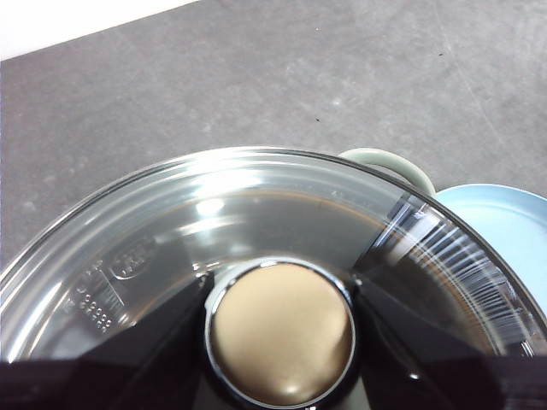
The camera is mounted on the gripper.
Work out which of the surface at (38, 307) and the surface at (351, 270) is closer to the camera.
The surface at (38, 307) is closest.

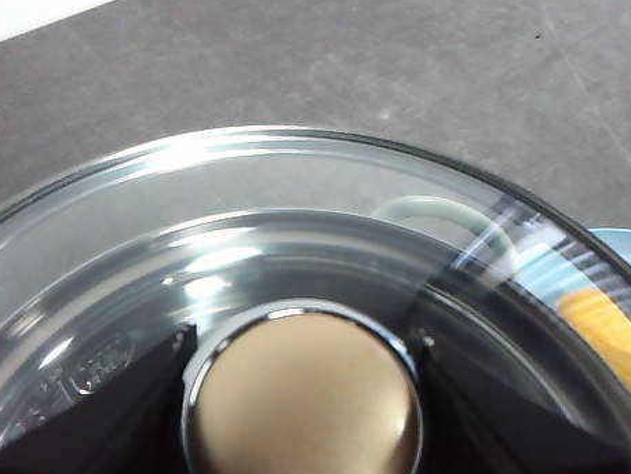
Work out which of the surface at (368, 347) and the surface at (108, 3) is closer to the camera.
The surface at (368, 347) is closest.

